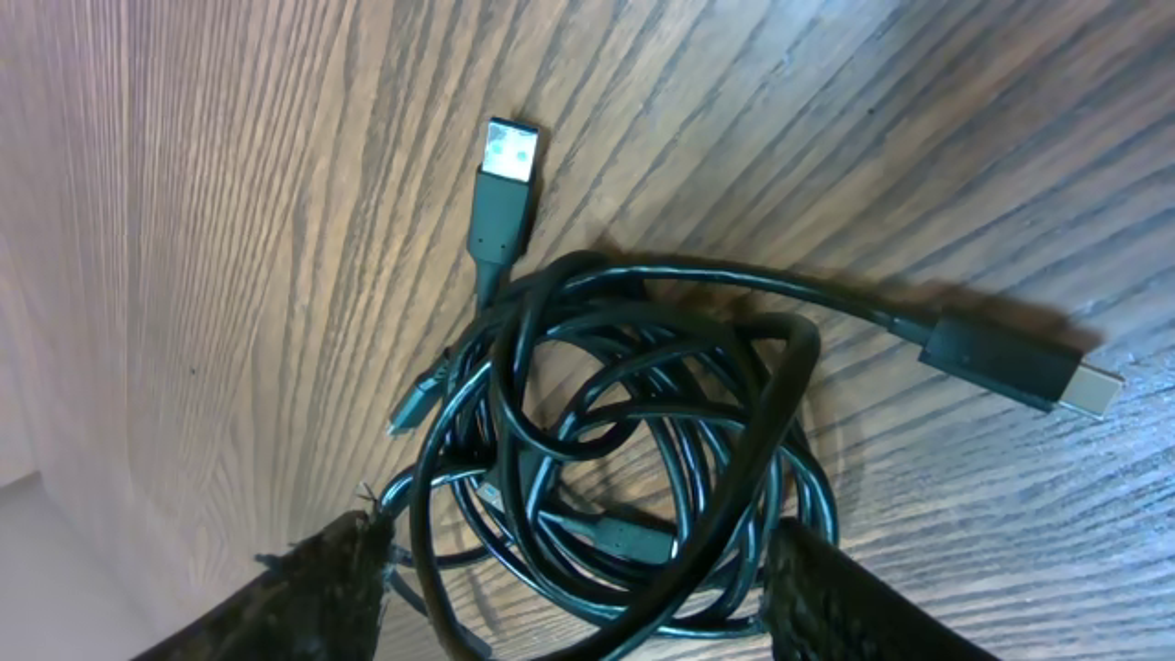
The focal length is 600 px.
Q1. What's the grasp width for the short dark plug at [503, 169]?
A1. around 0.014 m

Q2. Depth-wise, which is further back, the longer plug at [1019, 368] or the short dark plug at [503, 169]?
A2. the short dark plug

